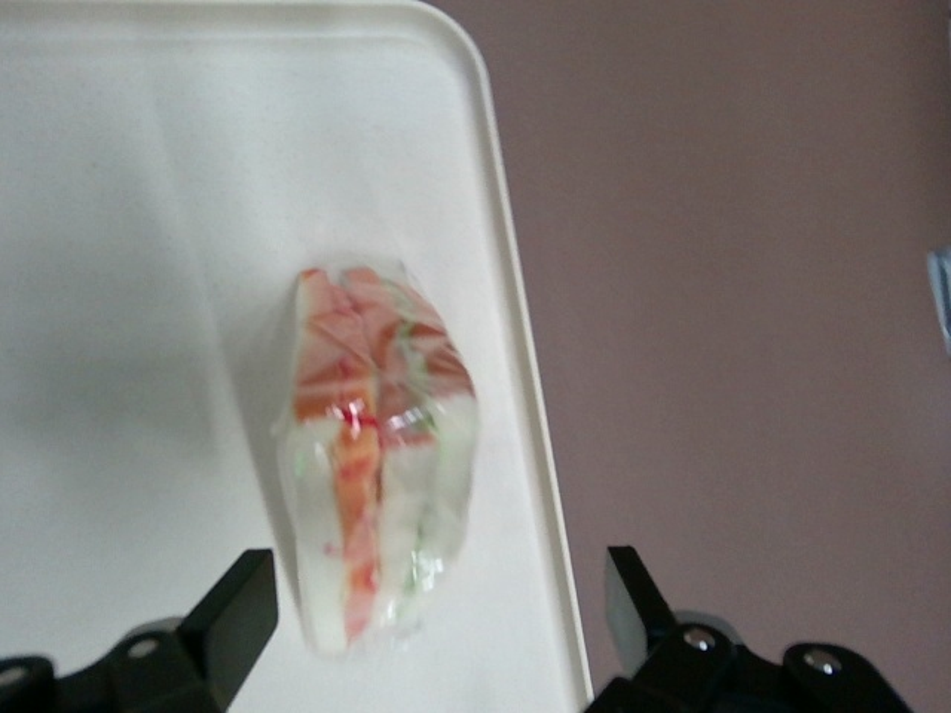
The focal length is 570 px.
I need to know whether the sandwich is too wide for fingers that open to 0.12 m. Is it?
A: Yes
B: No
B
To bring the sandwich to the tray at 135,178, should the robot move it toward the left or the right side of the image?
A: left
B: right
A
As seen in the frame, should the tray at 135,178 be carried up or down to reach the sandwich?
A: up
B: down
B
